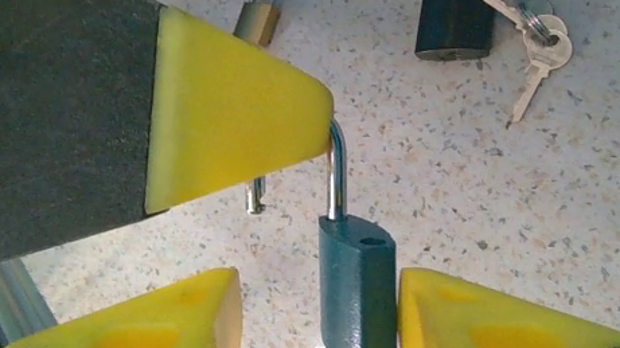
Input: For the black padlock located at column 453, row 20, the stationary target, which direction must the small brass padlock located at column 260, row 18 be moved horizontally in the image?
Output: right
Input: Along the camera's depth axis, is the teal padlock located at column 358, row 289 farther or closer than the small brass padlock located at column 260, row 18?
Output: closer
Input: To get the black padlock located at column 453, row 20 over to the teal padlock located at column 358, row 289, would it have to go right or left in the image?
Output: left
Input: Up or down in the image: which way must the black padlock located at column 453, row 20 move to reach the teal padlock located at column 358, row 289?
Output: down
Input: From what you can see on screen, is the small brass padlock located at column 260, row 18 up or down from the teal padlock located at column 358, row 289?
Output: up
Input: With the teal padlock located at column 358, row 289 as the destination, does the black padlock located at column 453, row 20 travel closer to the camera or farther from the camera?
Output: closer
